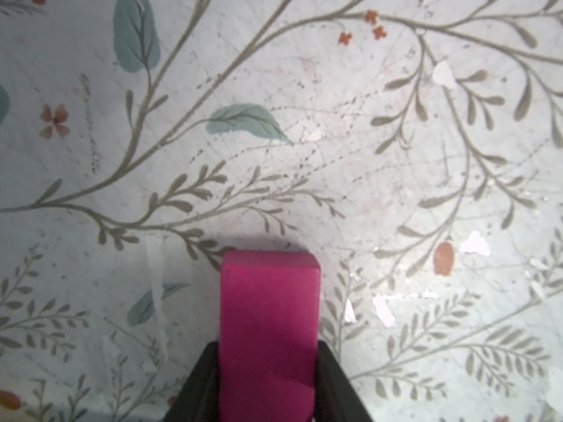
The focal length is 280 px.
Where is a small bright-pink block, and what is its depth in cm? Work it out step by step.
Position in the image: (271, 283)
Endpoints: (219, 348), (317, 351)
Size in pixels = sqrt((317 - 219)**2 + (351 - 348)**2) = 98 px
Physical size ~ 2.8 cm
Distance from the camera = focal length * physical size / size in pixels = 280 * 2.8 / 98 = 8.0 cm
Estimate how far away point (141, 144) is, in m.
0.091
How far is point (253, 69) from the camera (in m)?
0.089
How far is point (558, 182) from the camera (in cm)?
9.2
